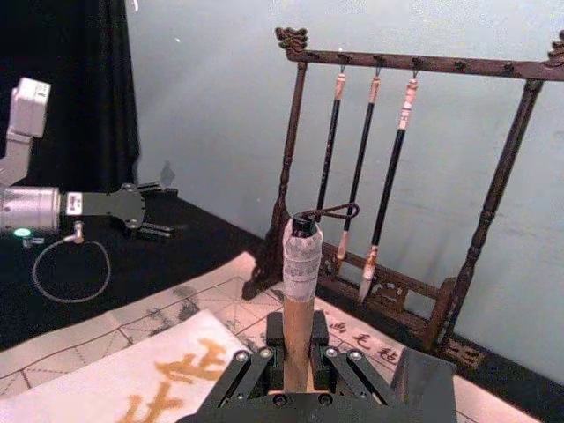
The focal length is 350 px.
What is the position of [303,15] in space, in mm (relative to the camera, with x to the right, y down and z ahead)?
(38, -320, 561)

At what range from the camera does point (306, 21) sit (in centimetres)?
56.1

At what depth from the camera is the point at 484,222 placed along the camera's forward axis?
342 mm

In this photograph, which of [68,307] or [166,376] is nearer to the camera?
[166,376]

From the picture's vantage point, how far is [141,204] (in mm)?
456

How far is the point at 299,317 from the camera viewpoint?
0.441ft

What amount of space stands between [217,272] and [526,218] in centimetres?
44.0

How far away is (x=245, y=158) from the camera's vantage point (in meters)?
0.718

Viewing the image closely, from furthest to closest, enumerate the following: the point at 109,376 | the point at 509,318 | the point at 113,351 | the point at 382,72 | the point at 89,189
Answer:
1. the point at 89,189
2. the point at 382,72
3. the point at 509,318
4. the point at 113,351
5. the point at 109,376

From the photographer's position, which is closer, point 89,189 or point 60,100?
point 60,100

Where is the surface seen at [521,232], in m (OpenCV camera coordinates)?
(0.296, 0.025, 0.422)

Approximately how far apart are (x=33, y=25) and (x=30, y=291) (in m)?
0.669

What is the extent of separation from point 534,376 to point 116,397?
48.4cm

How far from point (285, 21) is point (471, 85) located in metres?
0.325

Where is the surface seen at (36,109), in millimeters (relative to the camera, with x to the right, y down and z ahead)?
(-222, -93, 314)

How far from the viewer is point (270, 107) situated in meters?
0.647

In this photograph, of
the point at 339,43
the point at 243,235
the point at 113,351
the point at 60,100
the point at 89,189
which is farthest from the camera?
the point at 89,189

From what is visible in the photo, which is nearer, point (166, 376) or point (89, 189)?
point (166, 376)

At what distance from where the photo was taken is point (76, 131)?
920 mm

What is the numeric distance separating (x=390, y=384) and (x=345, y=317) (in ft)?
0.420

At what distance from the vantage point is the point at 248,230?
0.752 m

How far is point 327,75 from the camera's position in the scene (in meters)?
0.557

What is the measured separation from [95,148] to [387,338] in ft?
2.922
